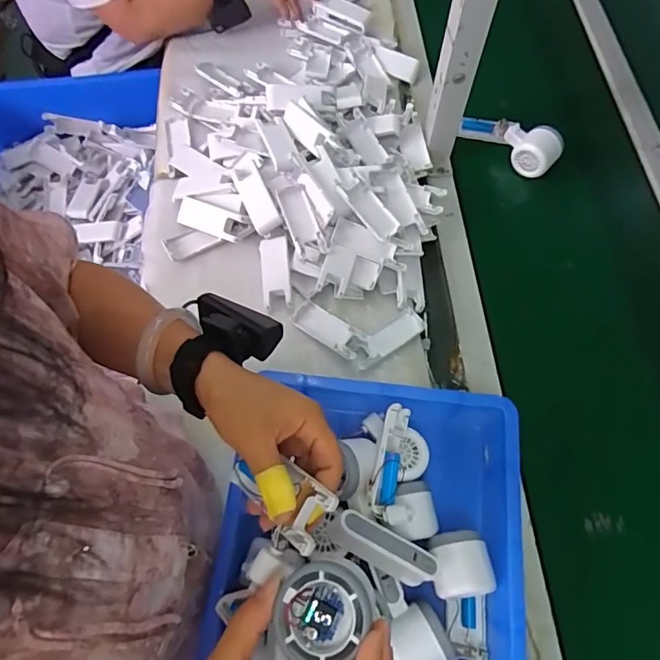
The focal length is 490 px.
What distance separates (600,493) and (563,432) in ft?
0.323

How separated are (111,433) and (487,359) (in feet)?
1.515

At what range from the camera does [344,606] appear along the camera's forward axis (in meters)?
0.288

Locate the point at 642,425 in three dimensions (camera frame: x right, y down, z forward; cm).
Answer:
(46.0, 14.1, 71.7)

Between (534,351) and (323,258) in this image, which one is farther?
(534,351)

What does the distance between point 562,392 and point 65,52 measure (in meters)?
1.164

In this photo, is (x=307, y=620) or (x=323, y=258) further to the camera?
(x=323, y=258)

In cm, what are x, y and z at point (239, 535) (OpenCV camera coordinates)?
(-9.5, 21.5, 51.0)

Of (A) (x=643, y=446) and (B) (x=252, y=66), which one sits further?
(B) (x=252, y=66)

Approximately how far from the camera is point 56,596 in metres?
0.257

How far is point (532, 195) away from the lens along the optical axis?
744mm

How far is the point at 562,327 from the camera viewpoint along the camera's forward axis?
75.5 cm

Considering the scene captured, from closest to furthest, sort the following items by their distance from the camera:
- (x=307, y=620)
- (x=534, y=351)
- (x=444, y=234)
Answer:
(x=307, y=620)
(x=444, y=234)
(x=534, y=351)

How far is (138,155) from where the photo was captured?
37.06 inches

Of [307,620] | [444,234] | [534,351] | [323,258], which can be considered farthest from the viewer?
[534,351]

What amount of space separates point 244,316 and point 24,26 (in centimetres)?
100.6

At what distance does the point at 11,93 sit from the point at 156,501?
0.972 meters

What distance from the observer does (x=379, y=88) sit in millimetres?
750

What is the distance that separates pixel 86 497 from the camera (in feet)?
0.936

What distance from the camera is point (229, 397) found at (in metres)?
0.343

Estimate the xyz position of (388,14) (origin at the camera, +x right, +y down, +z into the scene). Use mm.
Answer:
(104, -562, 867)

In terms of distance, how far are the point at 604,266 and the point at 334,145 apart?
1.381 ft

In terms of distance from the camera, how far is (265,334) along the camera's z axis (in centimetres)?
38.2
